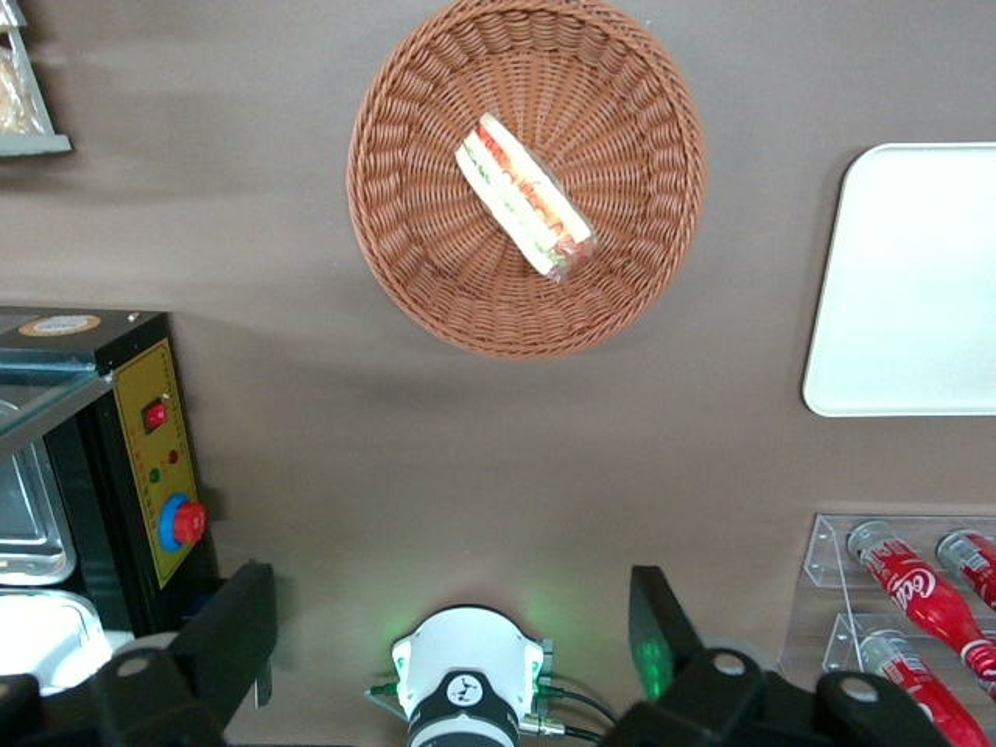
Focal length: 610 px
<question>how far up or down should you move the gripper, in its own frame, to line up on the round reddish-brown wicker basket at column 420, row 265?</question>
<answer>9.2 centimetres up.</answer>
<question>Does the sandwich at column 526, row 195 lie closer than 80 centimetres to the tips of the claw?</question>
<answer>Yes.</answer>
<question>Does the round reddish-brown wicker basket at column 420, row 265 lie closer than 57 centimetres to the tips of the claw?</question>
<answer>Yes.</answer>
